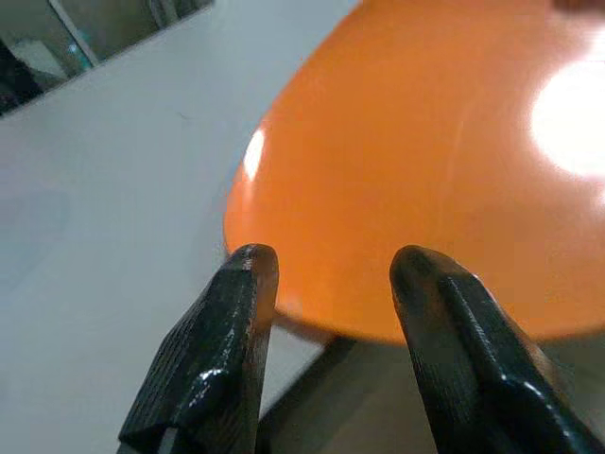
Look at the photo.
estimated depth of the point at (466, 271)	76 millimeters.
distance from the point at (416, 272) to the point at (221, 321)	43 millimeters.
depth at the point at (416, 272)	84 millimeters.
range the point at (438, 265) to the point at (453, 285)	9 millimeters.
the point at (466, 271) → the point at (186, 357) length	54 millimeters.
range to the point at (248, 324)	67 millimeters.
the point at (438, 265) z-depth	79 millimeters.
